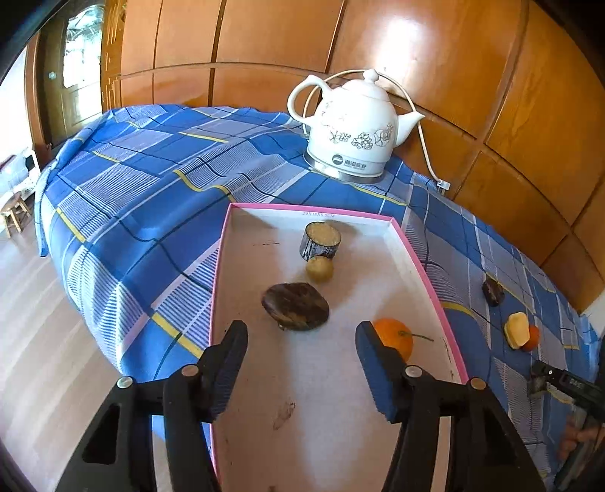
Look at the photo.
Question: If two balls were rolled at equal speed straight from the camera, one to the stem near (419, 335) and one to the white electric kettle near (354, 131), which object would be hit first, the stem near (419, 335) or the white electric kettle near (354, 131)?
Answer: the stem

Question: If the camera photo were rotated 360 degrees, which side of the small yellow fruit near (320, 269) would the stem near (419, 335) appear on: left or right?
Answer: right

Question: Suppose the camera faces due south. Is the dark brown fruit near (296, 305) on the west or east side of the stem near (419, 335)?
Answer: east

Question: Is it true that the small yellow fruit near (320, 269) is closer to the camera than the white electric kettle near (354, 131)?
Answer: yes

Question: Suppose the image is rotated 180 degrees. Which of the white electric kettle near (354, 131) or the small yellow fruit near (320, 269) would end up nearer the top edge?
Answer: the small yellow fruit

